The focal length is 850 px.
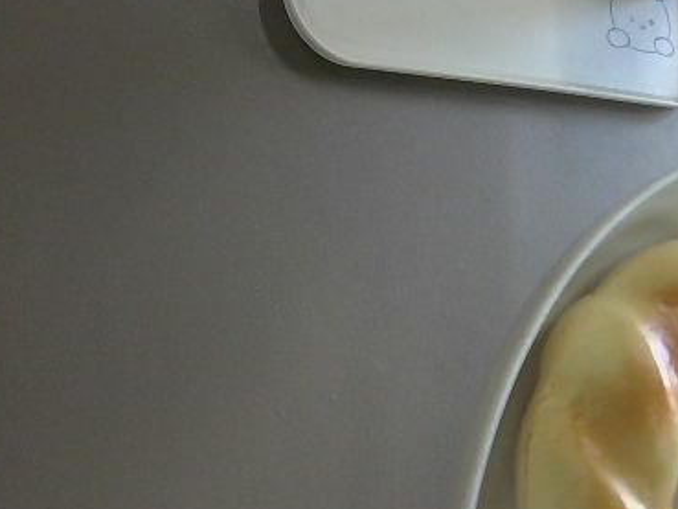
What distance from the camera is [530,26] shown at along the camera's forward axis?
0.46 m

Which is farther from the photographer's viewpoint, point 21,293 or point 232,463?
point 232,463

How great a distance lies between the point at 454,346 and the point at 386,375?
42mm

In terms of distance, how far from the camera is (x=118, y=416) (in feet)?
1.11

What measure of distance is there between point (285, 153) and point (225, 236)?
0.05 m

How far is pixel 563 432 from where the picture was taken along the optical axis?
6.46 inches

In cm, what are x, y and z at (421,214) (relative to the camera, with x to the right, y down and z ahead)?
(4.1, -2.0, 41.8)

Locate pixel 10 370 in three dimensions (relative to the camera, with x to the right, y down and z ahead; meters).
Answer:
(-0.119, 0.042, 0.320)

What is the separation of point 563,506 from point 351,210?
25.0cm

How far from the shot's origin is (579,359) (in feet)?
0.54

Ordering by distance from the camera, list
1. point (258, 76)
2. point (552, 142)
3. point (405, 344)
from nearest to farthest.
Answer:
1. point (258, 76)
2. point (405, 344)
3. point (552, 142)

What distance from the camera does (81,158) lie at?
1.112 ft

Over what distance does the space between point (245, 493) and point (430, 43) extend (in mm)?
232

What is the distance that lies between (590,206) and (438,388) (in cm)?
14.6

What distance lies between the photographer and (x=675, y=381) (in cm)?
16.5

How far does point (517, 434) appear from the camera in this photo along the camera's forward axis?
173mm

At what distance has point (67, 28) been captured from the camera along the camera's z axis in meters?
0.34

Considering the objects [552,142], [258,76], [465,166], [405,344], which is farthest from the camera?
[552,142]

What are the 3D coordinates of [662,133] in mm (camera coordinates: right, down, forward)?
(199, -75, 513)

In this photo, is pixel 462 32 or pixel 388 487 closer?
pixel 388 487

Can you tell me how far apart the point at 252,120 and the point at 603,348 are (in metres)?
0.24

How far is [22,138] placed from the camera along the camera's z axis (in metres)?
0.33
